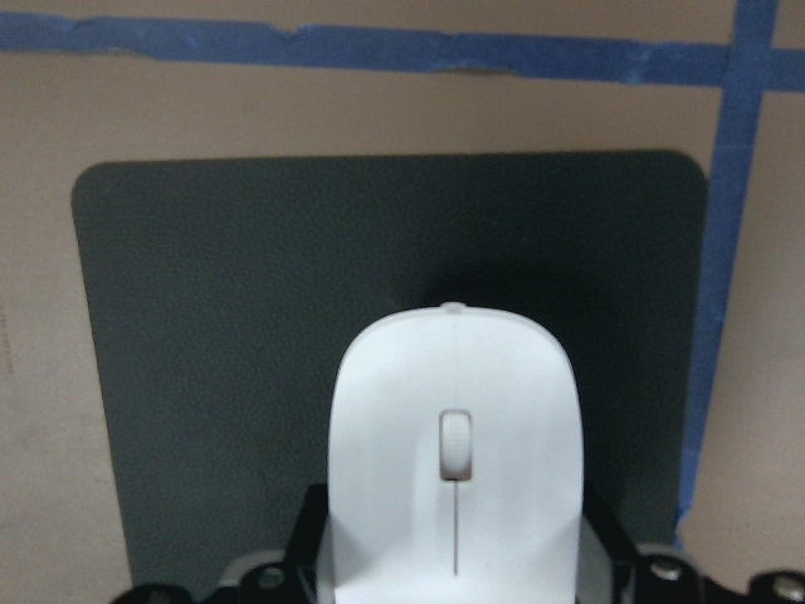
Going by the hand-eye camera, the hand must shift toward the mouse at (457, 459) up.
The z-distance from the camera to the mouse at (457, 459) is 13.4 cm.
